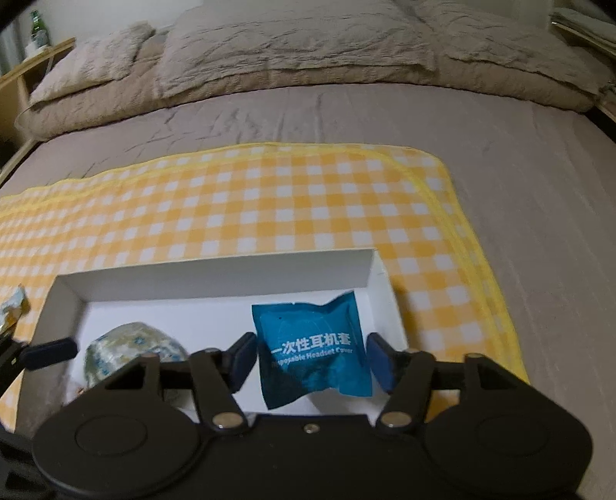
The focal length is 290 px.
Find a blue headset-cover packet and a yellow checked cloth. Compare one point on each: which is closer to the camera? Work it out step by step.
Blue headset-cover packet: pixel (312, 352), depth ~ 12.9 cm
Yellow checked cloth: pixel (269, 200), depth ~ 32.7 cm
Comparison: 12.9 < 32.7
Closer: blue headset-cover packet
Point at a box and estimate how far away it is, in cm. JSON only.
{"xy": [216, 277], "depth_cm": 23.0}
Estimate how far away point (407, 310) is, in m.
0.24
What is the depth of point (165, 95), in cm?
53.6
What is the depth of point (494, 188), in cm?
34.4
